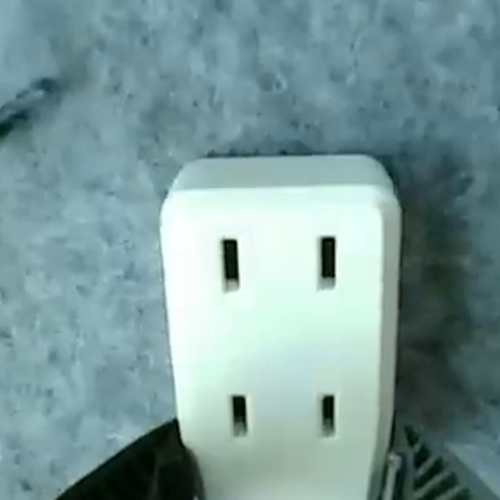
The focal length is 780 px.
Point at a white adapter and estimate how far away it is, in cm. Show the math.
Pixel: (281, 246)
Opposite edges: (171, 343), (394, 343)
Size in pixels = 394 - 171 = 223 px
Actual size ≈ 3.0 cm
Distance = focal length × actual size / size in pixels = 780 × 3.0 / 223 = 10.5 cm
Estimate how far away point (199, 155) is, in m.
0.112
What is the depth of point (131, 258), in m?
0.119
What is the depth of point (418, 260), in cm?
11.8
